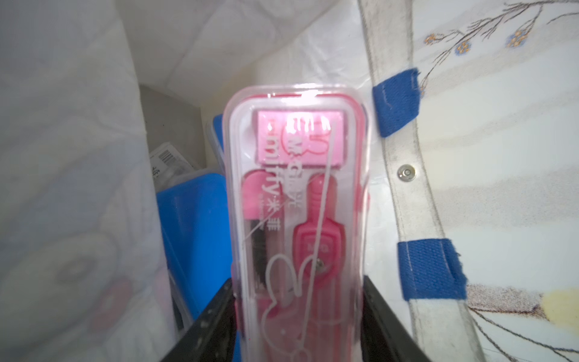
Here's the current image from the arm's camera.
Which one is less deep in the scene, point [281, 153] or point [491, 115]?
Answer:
point [281, 153]
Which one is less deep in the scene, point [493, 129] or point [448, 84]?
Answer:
point [493, 129]
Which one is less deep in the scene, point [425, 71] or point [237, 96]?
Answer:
point [237, 96]
